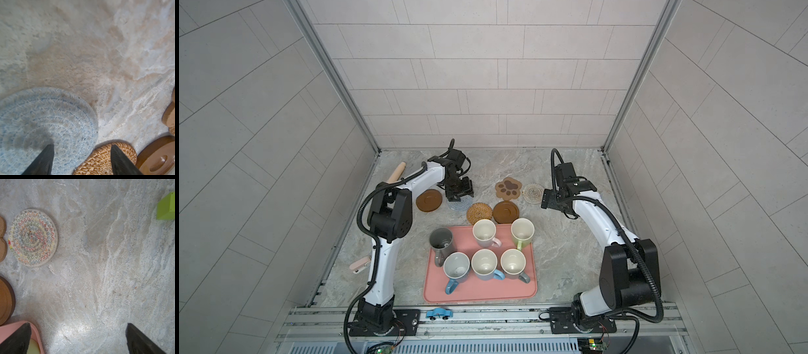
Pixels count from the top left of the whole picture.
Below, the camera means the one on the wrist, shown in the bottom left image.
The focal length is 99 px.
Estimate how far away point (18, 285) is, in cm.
22.0
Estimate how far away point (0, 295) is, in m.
0.22
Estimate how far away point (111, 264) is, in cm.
20.3
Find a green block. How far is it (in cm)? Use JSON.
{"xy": [173, 205], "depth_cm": 16.2}
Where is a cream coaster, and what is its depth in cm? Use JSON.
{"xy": [32, 237], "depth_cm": 20.8}
